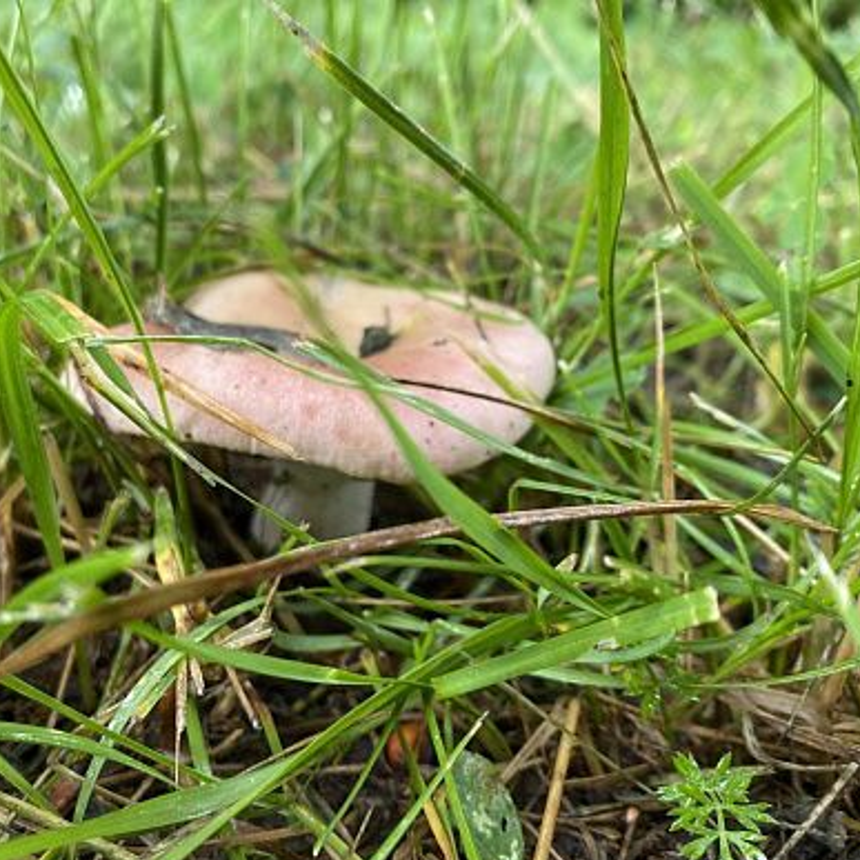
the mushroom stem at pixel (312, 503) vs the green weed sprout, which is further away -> the mushroom stem
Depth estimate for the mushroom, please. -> 230 millimeters
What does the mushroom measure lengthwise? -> 81 millimeters
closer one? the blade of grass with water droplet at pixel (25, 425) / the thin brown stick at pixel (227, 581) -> the thin brown stick
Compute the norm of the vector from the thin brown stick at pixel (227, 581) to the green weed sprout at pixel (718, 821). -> 80 millimeters
